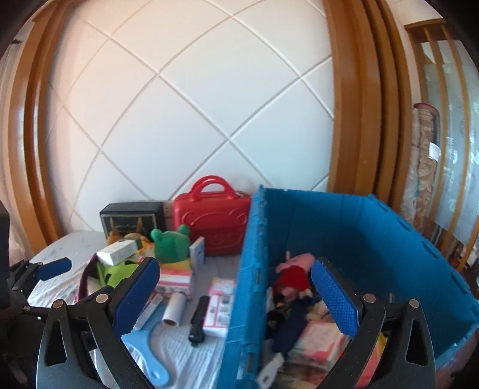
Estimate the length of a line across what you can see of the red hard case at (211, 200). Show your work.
Physical span ≈ 21.8 cm
Edges: (204, 238), (217, 176)
Span in the image = √((217 − 204)² + (238 − 176)²) = 63 px
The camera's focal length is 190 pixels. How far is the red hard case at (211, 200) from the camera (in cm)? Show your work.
Depth = focal length × physical span / span in the image = 190 × 21.8 / 63 = 65.7 cm
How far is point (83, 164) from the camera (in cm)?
64.4
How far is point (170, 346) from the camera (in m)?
0.330
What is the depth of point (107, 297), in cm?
6.0
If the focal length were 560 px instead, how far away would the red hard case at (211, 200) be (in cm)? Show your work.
Depth = focal length × physical span / span in the image = 560 × 21.8 / 63 = 193.8 cm
